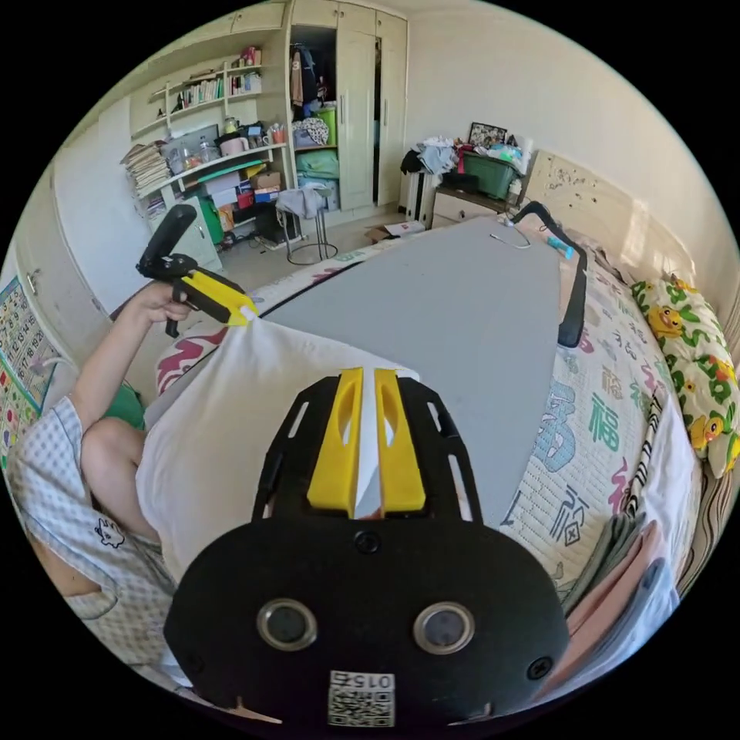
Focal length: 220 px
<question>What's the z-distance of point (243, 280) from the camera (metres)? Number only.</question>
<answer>1.41</answer>
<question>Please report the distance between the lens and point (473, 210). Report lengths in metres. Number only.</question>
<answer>1.21</answer>
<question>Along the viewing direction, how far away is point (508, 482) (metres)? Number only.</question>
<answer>0.21</answer>
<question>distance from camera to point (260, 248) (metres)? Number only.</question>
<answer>1.71</answer>
